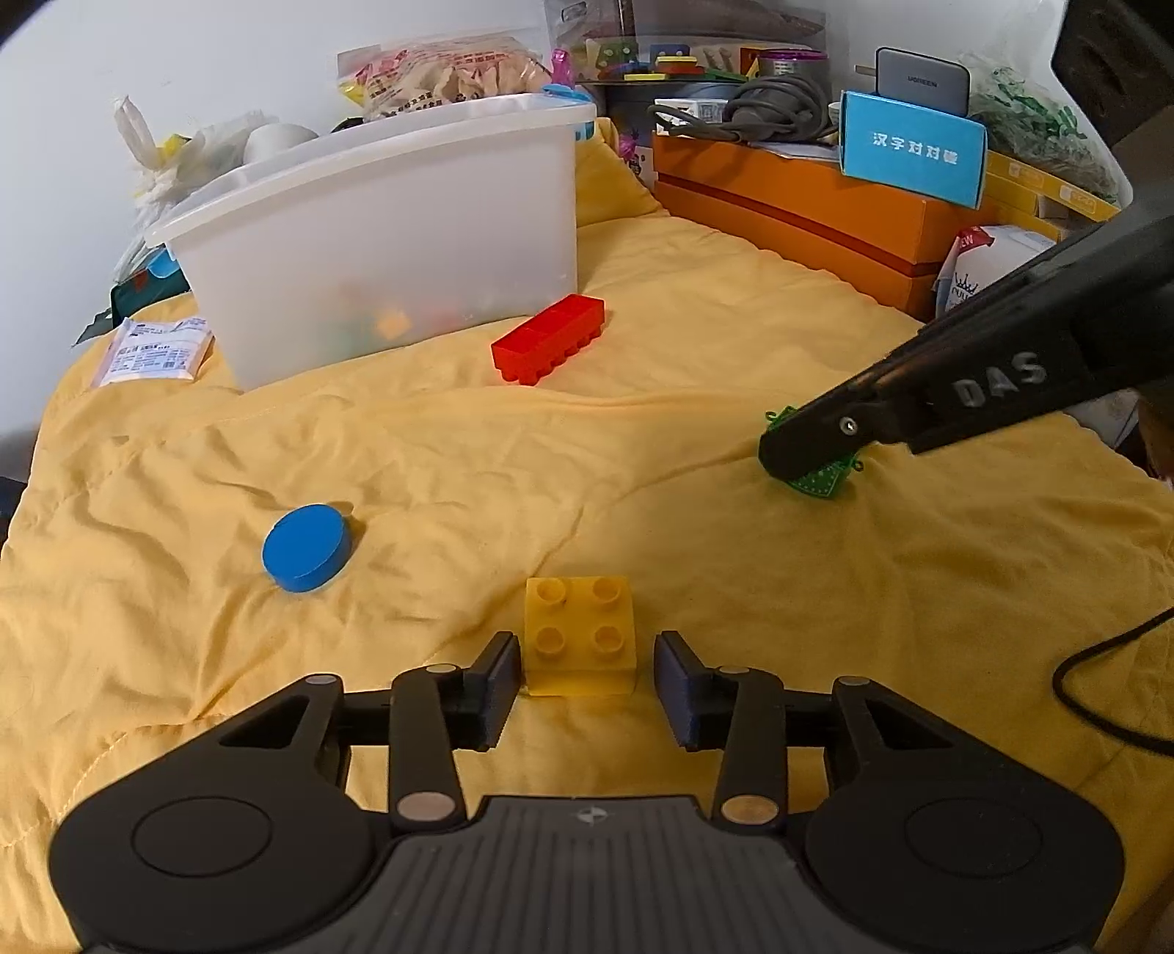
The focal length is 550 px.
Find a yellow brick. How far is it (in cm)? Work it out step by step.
Position in the image: (578, 645)
Edge pixels: (578, 577), (579, 698)
Apparent span = √((579 - 578)² + (698 - 577)²) = 121 px
Real span ≈ 3.4 cm
Distance from the camera = focal length × real span / apparent span = 550 × 3.4 / 121 = 15.5 cm
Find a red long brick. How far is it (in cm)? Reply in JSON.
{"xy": [549, 340], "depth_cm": 27.3}
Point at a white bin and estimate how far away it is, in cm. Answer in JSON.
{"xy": [382, 236], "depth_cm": 26.4}
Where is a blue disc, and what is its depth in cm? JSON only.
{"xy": [306, 546], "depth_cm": 19.5}
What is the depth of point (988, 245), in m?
0.241
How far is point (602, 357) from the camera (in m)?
0.290
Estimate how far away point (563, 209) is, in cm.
29.1
